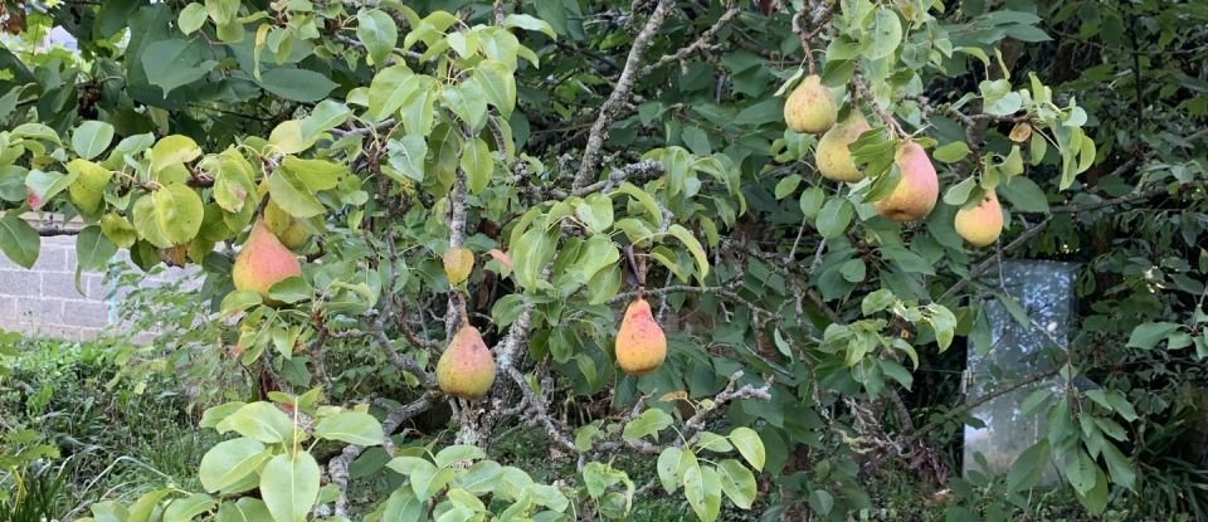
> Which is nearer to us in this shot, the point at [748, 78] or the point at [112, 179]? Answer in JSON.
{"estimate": "point at [112, 179]"}
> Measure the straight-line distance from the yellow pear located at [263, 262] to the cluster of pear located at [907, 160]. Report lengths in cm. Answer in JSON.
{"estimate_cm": 71}
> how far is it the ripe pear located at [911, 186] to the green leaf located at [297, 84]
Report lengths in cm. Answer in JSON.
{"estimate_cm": 85}
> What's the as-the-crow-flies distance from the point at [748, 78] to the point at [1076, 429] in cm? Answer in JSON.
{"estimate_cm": 83}
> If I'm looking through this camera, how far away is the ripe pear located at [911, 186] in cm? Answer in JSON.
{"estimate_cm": 176}
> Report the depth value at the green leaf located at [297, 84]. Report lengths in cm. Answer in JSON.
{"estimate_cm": 213}
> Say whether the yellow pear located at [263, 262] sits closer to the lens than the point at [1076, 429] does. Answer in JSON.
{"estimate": true}
